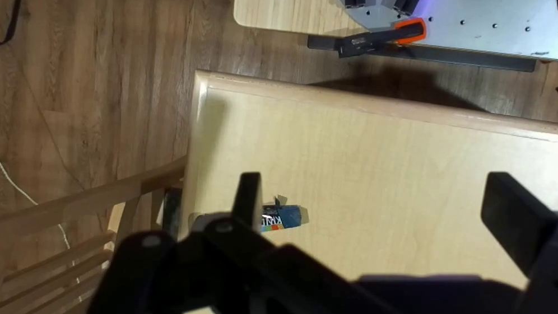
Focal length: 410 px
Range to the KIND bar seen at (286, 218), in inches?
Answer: 24.1 in
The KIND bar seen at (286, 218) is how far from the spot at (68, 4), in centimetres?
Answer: 146.0 cm
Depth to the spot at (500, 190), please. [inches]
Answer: 5.7 in
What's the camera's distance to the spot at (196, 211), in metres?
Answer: 0.654 m
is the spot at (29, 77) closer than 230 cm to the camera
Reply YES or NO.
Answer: YES
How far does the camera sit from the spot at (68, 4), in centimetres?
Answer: 161.2 cm
